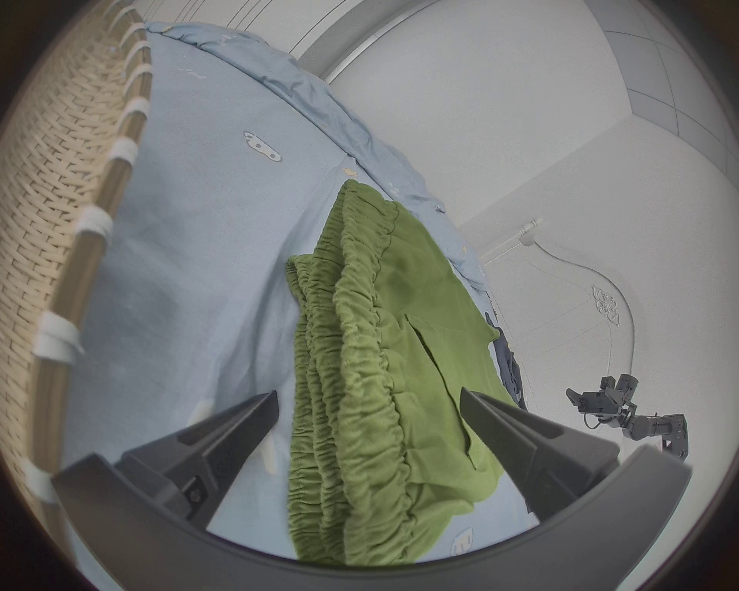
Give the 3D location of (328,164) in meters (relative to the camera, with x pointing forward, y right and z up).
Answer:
(0.266, -0.062, 0.199)

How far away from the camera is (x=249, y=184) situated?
127 millimetres

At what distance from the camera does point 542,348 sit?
0.750m

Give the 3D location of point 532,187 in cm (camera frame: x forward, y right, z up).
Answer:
(120.5, 131.9, 88.2)

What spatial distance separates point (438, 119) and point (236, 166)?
1543 mm

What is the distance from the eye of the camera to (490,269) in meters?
1.177

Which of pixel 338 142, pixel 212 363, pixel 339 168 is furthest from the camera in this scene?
pixel 338 142

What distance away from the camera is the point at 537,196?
1135mm

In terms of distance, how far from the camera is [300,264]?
0.375ft

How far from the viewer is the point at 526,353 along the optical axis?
80.1cm

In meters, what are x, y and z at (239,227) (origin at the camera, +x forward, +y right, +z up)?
(0.105, -0.078, 0.042)

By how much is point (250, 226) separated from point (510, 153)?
189.8 centimetres

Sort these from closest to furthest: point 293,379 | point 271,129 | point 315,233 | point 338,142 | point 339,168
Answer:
point 293,379 < point 315,233 < point 271,129 < point 339,168 < point 338,142

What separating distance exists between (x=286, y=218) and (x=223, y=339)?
0.105 meters

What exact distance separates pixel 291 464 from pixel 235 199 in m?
0.156

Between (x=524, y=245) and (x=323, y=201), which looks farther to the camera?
(x=524, y=245)

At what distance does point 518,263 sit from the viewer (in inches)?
40.67

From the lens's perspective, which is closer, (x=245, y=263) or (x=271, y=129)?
(x=245, y=263)

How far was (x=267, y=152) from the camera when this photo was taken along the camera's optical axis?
16.7 centimetres

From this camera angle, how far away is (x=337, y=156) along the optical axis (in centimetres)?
32.6

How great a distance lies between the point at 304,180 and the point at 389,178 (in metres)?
0.342

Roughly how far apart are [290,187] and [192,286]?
13.7 centimetres

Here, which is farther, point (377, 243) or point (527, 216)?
point (527, 216)
